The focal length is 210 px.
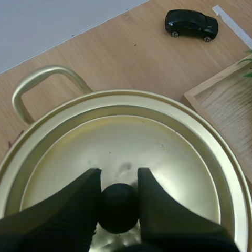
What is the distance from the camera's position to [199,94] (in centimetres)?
21.4

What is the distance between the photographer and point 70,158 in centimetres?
15.1

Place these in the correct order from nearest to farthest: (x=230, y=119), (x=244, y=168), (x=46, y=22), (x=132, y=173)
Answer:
(x=132, y=173)
(x=244, y=168)
(x=230, y=119)
(x=46, y=22)

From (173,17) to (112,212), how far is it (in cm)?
23.4

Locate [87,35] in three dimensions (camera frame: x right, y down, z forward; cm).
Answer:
(-5.0, -11.8, 26.9)

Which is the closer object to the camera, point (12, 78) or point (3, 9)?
point (12, 78)

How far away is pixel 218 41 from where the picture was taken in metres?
0.256

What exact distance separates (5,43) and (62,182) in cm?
22.2

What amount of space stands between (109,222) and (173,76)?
186 millimetres

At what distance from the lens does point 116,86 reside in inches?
9.65

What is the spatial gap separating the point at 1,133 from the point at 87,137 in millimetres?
134

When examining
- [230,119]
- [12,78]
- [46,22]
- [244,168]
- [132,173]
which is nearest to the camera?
[132,173]

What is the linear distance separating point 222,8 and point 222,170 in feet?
0.806

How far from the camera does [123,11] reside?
0.276 m

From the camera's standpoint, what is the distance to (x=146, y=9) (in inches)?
10.94

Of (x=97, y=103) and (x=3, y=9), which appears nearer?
(x=97, y=103)

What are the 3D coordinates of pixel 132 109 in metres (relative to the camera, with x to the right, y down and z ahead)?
(0.005, -0.013, 0.159)

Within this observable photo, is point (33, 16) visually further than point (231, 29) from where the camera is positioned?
Yes

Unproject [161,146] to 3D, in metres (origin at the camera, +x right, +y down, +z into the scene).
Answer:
(0.026, 0.015, 0.149)

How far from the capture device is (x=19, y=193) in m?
0.146

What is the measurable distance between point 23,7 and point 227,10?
282 millimetres

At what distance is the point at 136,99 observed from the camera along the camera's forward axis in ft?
0.518

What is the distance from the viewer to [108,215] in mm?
112
